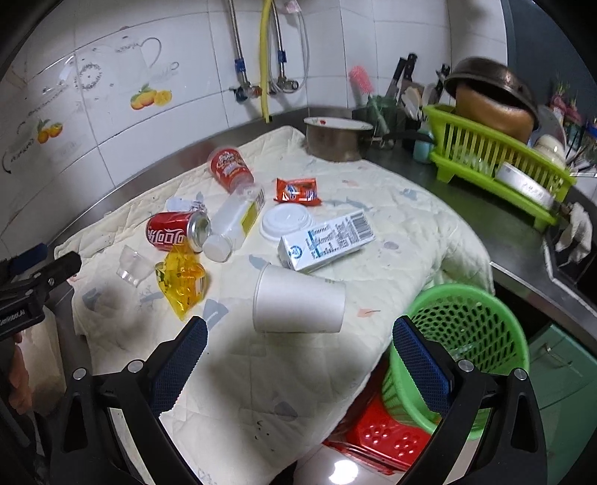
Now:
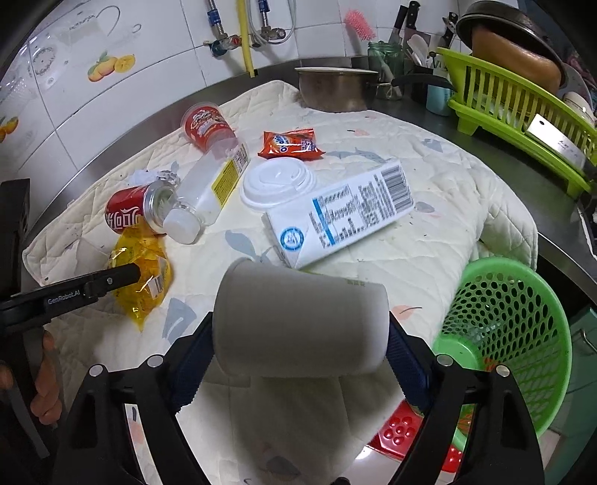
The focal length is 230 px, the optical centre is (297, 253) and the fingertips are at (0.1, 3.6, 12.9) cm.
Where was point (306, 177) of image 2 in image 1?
[308, 220]
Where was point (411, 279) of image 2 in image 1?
[374, 293]
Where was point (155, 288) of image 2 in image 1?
[199, 290]
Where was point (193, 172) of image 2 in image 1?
[223, 208]
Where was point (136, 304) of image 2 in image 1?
[183, 300]
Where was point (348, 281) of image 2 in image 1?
[326, 279]
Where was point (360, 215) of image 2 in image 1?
[336, 241]
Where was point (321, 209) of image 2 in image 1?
[312, 237]
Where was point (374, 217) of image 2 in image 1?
[345, 242]
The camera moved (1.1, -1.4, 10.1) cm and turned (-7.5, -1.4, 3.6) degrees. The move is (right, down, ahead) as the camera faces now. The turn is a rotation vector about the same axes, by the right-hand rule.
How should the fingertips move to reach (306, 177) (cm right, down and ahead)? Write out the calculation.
Match in image 1: (308, 220)
Lens distortion: too large to triangulate
Estimated depth: about 25.0 cm
Right of the camera: about 1.0 cm
Down from the camera: about -8.6 cm
Offset = (right, down, depth) - fingertips = (1.0, -8.6, 25.0) - (0.1, 3.6, 12.9) = (0.9, -12.2, 12.1) cm
Would closing now pinch that exact spot? no
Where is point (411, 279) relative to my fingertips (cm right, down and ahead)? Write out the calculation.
Match in image 1: (374, 293)
Lens distortion: too large to triangulate
Estimated depth: about 16.8 cm
Right of the camera: about 9.2 cm
Down from the camera: about 2.1 cm
Offset = (right, down, depth) - fingertips = (9.2, 2.1, 16.8) - (0.1, 3.6, 12.9) = (9.1, -1.5, 3.9) cm
Would closing now pinch that exact spot? no
